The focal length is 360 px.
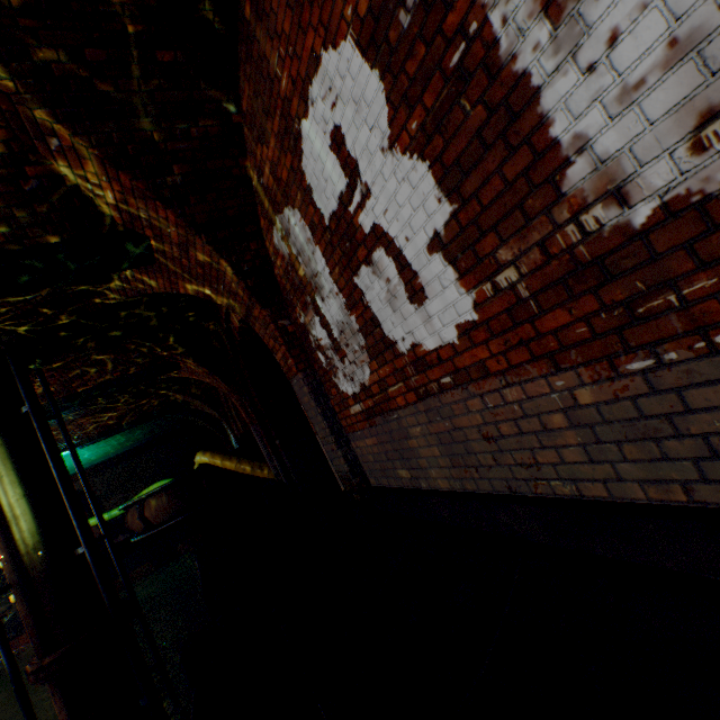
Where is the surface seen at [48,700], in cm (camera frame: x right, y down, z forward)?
(-1272, 1391, 1472)

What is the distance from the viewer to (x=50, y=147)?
115 inches

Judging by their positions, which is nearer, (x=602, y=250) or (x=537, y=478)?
(x=602, y=250)

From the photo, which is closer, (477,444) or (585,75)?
(585,75)

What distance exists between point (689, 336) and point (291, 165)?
9.48 ft

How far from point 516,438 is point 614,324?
0.87m

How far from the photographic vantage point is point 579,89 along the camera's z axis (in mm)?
1220

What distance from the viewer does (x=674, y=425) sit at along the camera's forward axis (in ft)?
4.46

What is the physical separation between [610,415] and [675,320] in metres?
0.49

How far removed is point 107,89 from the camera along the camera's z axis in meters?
2.77

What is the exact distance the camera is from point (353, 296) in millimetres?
2949

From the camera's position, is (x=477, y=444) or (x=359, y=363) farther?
(x=359, y=363)

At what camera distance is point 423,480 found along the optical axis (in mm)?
3125

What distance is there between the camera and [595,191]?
129 centimetres

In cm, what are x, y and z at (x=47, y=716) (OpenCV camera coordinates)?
(-1265, 1443, 1459)

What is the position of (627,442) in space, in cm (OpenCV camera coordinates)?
(114, 35, 153)

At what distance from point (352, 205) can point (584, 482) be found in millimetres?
2168

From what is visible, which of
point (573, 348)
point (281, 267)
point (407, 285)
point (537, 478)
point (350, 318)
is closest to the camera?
point (573, 348)

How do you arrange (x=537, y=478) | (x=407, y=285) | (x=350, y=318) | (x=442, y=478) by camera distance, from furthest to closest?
(x=350, y=318)
(x=442, y=478)
(x=407, y=285)
(x=537, y=478)

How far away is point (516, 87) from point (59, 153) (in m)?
3.55

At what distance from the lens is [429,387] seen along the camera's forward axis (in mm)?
2555

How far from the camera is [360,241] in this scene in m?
2.59

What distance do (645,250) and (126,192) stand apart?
4.01 m
